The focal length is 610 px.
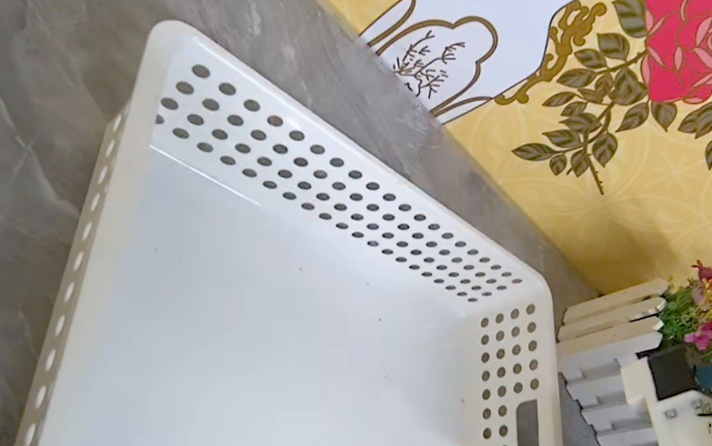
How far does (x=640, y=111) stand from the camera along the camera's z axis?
1.893ft

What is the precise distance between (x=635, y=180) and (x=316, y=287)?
0.407 metres

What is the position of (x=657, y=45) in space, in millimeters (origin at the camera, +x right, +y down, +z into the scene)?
(270, -146, 525)

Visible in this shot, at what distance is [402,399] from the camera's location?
43.8cm

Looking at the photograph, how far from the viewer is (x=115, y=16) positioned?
38.9 cm

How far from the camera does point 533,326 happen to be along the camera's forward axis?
0.475 metres

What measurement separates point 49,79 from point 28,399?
15.5cm

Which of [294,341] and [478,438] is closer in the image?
[294,341]

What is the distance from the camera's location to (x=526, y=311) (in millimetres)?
487

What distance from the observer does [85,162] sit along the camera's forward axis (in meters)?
0.344

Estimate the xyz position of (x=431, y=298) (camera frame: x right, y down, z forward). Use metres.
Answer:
(0.066, 0.060, 0.504)

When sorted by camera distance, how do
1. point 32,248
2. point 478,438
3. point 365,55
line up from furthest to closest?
point 365,55 > point 478,438 > point 32,248

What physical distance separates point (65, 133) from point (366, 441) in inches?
9.61

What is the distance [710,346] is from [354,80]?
0.394 m

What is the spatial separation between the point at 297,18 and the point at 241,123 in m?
0.173

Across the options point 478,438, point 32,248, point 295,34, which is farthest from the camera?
point 295,34

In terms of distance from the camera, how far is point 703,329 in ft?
1.713

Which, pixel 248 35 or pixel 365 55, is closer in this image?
pixel 248 35

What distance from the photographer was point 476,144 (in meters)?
0.645

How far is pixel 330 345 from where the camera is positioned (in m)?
0.411

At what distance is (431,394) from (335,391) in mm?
99

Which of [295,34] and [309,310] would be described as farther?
[295,34]

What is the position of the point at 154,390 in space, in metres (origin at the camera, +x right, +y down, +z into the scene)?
(-0.100, 0.082, 0.321)
